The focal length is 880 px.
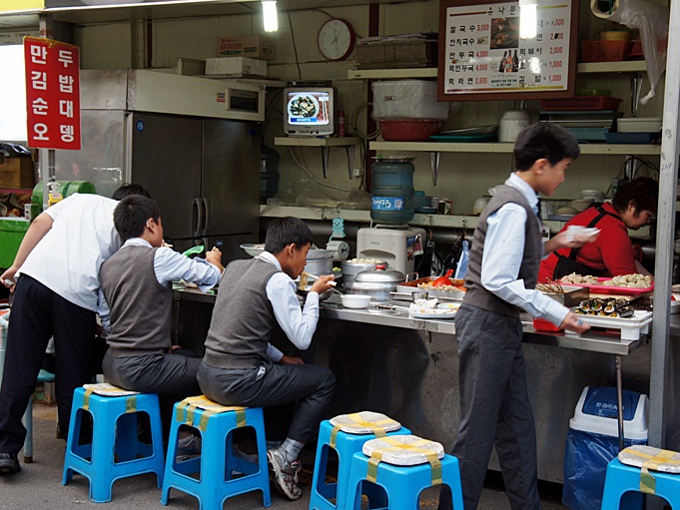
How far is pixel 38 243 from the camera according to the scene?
4719 mm

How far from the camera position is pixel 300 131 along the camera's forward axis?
299 inches

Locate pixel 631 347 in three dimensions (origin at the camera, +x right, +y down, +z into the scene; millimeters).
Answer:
(1200, 382, 3634)

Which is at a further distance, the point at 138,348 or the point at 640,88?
the point at 640,88

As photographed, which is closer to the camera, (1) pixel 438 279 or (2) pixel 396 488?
(2) pixel 396 488

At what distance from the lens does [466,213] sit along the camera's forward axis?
7453 mm

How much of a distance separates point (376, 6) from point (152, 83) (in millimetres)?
2156

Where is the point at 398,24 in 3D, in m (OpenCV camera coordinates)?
(0.51, -2.00, 7.63)

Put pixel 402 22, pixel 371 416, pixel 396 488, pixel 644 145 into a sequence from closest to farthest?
pixel 396 488, pixel 371 416, pixel 644 145, pixel 402 22

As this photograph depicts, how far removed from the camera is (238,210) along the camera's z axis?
26.2ft

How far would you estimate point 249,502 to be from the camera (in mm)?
4281

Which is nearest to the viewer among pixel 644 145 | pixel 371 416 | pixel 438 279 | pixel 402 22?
pixel 371 416

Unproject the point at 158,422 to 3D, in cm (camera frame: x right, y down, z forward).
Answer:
(-90, 83, 432)

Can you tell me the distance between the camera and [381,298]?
456 cm

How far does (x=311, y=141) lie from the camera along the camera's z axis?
25.0 feet

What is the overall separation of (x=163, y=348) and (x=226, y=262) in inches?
145

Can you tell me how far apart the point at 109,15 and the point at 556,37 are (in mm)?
4807

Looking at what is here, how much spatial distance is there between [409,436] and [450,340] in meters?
0.94

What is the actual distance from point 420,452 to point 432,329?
0.81 m

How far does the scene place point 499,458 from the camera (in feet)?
12.1

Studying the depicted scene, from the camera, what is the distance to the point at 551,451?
4259 mm

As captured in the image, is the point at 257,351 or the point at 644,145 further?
the point at 644,145

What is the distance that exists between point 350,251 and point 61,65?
313cm
